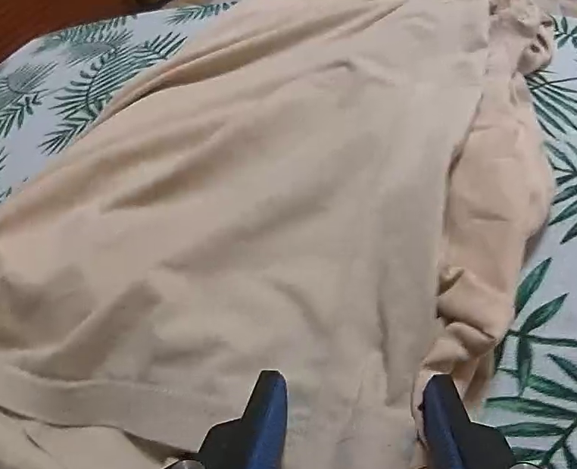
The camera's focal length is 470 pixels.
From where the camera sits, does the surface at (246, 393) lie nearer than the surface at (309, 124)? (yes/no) yes
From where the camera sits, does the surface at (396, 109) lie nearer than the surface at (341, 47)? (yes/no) yes
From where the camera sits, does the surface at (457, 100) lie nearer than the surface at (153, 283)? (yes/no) no
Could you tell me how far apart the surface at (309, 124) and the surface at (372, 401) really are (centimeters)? I get 12.7 cm.
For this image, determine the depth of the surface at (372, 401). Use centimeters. Around 11.7 cm.
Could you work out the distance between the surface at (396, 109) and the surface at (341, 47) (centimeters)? Approximately 7.7 cm.
